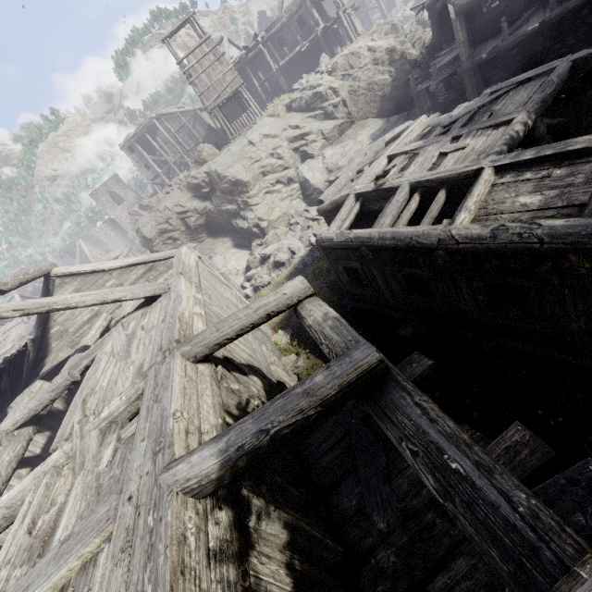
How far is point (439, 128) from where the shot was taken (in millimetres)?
10008

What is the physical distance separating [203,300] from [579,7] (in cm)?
1975

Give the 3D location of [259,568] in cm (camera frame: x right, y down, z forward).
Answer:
(-35, 258, 280)

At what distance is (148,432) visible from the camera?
11.8 feet

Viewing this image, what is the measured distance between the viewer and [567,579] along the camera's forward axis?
4.42 feet

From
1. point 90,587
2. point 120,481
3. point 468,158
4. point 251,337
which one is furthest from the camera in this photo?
point 251,337

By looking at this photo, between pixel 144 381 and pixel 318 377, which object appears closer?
pixel 318 377

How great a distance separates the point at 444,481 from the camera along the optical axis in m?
2.23

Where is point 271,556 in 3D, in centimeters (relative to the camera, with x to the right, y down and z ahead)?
(-25, 267, 304)

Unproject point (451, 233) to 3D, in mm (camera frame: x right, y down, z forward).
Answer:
(3081, -1234, 5852)

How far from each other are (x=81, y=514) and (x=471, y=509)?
165 inches

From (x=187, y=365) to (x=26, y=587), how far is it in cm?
266

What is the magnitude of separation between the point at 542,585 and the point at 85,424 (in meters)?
5.70

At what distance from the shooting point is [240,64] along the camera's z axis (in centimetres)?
2866

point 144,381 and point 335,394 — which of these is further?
point 144,381

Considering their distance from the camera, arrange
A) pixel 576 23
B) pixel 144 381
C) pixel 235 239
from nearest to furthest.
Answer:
pixel 144 381, pixel 576 23, pixel 235 239

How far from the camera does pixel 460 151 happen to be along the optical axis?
26.0 feet

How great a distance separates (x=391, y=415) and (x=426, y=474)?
0.57m

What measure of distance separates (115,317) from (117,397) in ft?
31.5

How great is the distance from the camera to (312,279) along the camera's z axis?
14.6 m

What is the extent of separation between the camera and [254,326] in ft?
16.3

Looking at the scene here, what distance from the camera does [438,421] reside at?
2.61 metres

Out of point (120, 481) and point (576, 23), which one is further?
point (576, 23)
